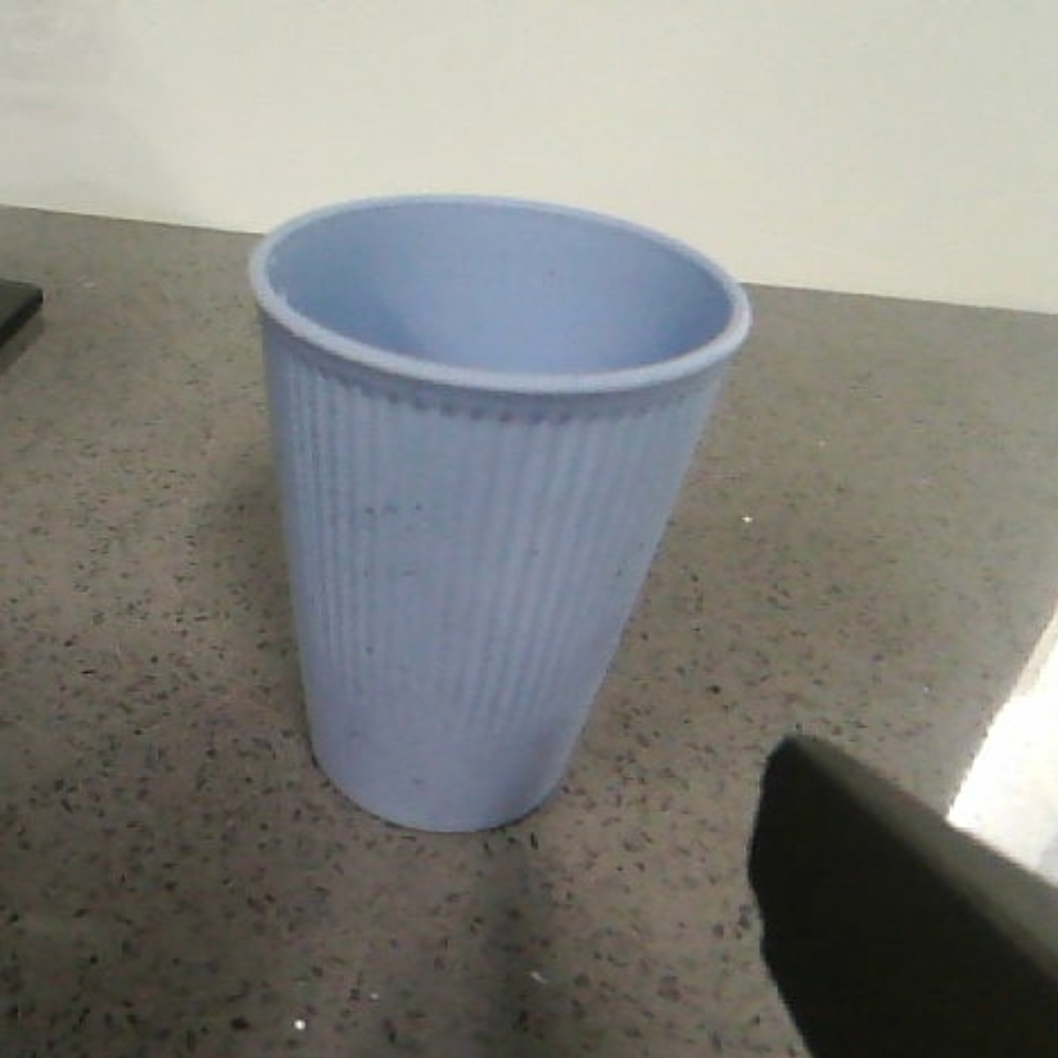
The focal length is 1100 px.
**How wide is the pale blue ribbed cup, for grasping purposes? [cm]**
6.8

**What's the overall length of the pale blue ribbed cup? [cm]**
11.6

